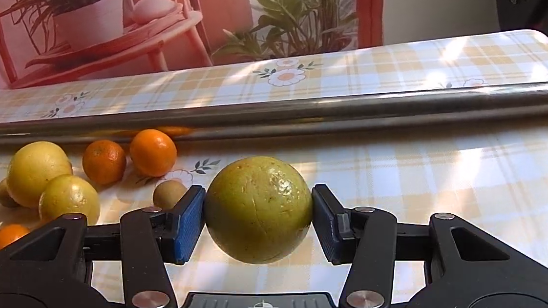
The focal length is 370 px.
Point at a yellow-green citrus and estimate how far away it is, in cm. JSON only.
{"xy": [259, 209], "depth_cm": 12.1}
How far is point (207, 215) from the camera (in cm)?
12.8
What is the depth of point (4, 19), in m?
0.550
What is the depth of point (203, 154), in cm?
28.9
